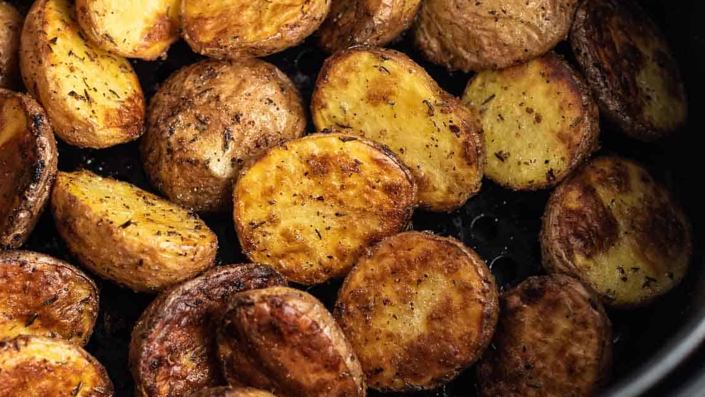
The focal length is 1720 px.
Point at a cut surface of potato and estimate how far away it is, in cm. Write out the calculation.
Position in the image: (320, 205)
Opposite edges: (238, 231), (411, 174)
Apparent size = √((411 - 238)² + (231 - 174)²) = 182 px
Real size ≈ 4.5 cm
Distance = focal length × real size / apparent size = 1720 × 4.5 / 182 = 42.5 cm
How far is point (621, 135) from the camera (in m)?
0.449
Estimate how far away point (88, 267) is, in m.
0.421
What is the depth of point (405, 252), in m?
0.416
